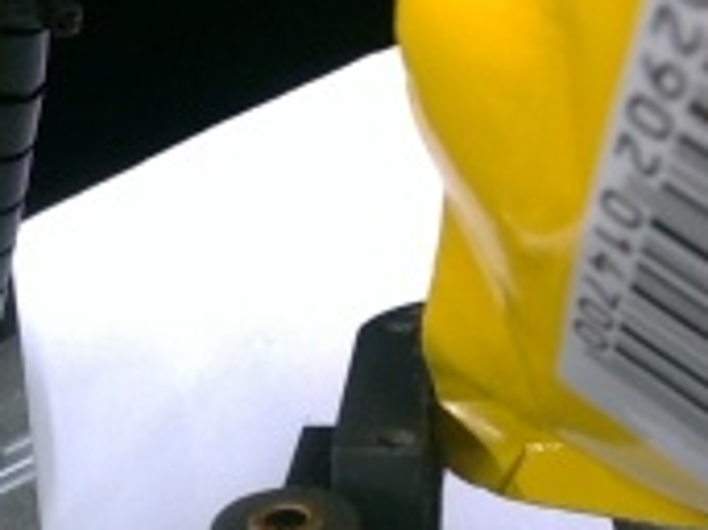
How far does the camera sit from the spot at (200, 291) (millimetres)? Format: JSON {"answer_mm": 346}
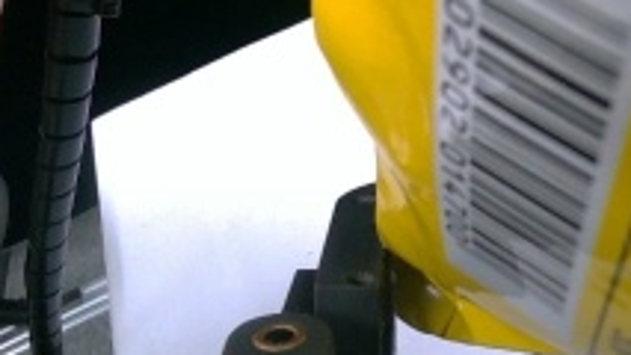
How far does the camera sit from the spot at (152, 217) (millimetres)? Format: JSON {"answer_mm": 338}
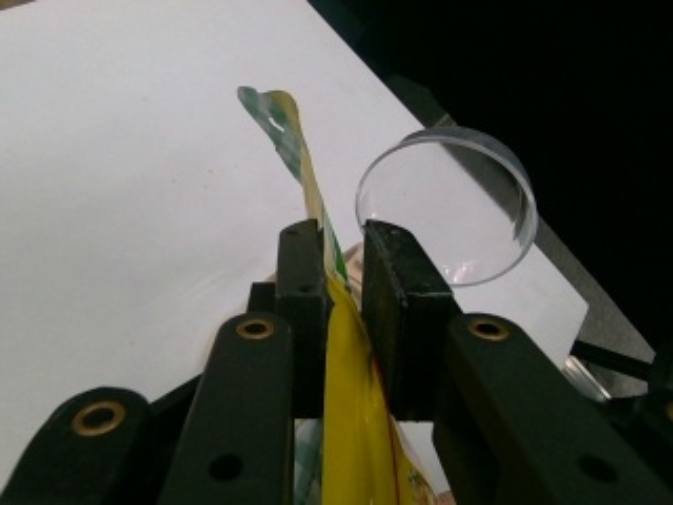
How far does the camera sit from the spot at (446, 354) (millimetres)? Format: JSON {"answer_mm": 78}
